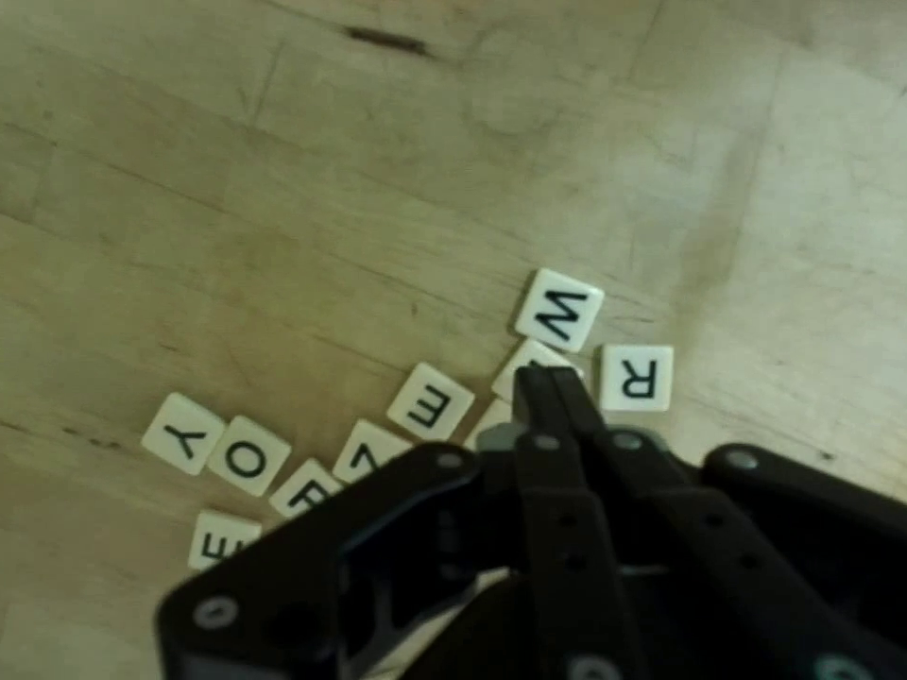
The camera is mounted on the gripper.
(1) What gripper opening do I need for the white tile seen at (565, 300)?
Solution: ~0.8 inches
(2) I want to know how far the white tile seen at (565, 300) is from the camera.
Solution: ~7.3 inches
